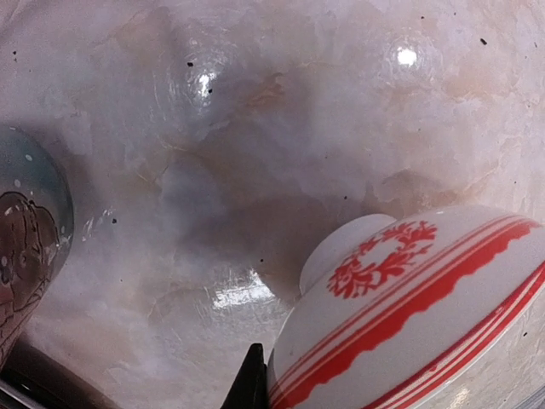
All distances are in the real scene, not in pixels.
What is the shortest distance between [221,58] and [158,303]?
0.342 feet

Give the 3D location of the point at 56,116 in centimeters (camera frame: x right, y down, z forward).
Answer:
(-8.3, -3.4, 9.1)

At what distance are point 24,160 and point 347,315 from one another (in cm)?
11.0

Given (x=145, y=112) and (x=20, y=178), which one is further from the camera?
(x=145, y=112)

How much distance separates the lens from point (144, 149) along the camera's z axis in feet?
0.332

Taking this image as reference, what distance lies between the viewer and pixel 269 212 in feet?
0.379

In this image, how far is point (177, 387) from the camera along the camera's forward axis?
14.3cm

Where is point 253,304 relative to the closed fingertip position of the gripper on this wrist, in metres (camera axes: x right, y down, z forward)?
(-0.010, -0.006, 0.035)

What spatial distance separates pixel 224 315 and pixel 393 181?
0.094 meters

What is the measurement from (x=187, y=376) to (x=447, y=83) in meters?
0.191

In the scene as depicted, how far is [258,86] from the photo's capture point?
0.326 feet

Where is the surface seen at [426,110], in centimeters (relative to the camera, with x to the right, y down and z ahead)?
(6.3, -3.9, 11.0)

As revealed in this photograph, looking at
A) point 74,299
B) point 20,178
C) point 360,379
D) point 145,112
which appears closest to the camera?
point 360,379

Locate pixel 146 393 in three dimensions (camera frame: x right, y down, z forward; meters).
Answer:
(-0.075, 0.111, 0.143)

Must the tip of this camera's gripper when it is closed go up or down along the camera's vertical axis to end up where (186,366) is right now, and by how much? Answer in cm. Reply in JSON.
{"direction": "down", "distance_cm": 3.4}

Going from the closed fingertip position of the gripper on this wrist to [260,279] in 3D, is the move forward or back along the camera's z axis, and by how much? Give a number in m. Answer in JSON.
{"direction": "forward", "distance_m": 0.030}

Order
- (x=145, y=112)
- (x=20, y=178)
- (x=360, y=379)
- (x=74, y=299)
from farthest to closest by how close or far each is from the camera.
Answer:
1. (x=74, y=299)
2. (x=145, y=112)
3. (x=20, y=178)
4. (x=360, y=379)

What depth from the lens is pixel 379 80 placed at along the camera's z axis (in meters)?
0.104

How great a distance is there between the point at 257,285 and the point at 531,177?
0.545ft

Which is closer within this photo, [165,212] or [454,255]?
[454,255]

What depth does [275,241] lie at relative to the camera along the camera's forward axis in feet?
0.393

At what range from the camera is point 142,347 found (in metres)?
0.131

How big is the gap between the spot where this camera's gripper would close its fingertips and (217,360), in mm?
60

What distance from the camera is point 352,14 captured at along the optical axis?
9.4 centimetres

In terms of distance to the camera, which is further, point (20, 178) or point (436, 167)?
point (436, 167)

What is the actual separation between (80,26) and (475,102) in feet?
0.552

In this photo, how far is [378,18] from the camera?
0.095 meters
